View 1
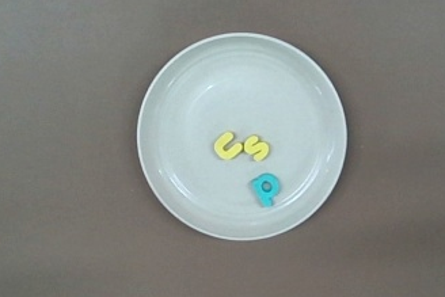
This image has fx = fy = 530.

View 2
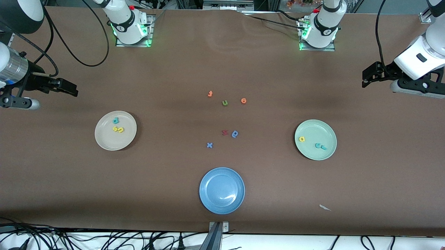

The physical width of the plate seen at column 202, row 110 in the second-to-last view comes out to 7.9 inches.
